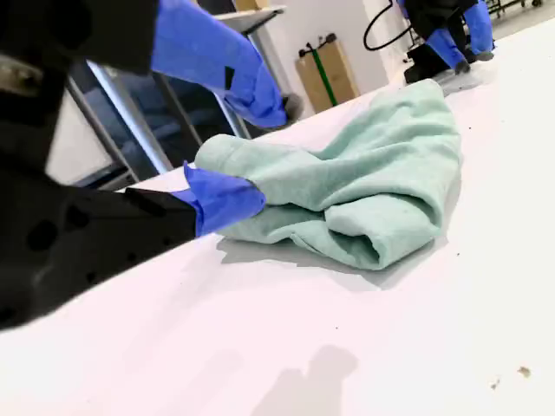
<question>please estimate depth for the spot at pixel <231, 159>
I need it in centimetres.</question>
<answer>13.0</answer>
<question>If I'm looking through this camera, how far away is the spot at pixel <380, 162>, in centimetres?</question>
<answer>11.6</answer>
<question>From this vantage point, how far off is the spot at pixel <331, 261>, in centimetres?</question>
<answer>10.5</answer>
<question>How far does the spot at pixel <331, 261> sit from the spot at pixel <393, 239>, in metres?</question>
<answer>0.025</answer>
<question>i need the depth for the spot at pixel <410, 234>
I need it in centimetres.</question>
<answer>8.7</answer>
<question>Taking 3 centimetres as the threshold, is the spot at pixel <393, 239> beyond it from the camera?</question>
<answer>Yes</answer>
